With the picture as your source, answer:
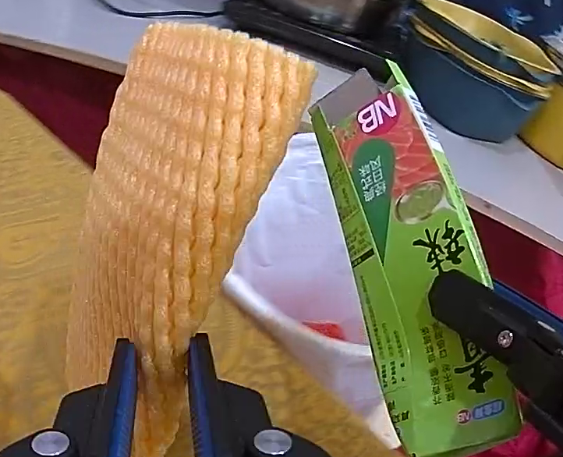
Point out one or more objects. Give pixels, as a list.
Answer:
- orange foam net (183, 189)

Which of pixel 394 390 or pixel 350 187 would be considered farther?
pixel 350 187

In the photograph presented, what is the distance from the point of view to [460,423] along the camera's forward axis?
0.162m

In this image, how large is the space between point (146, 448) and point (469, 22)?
30.50 inches

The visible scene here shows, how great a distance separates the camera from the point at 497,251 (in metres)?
0.661

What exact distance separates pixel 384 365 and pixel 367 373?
0.150 metres

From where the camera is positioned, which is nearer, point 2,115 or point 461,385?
point 461,385

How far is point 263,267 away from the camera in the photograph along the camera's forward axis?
56.7cm

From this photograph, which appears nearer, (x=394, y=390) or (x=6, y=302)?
(x=394, y=390)

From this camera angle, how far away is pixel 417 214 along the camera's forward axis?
0.185 metres

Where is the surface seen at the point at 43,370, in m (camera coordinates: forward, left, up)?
(0.252, 0.139, -0.086)

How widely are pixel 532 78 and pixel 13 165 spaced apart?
0.618 m

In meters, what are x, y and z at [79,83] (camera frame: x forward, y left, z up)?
(0.652, 0.295, 0.221)

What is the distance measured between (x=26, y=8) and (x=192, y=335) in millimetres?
712

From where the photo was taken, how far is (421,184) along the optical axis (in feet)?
0.609

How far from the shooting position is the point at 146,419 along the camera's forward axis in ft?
0.395

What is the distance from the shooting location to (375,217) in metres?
0.199

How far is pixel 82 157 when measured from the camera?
73.6cm
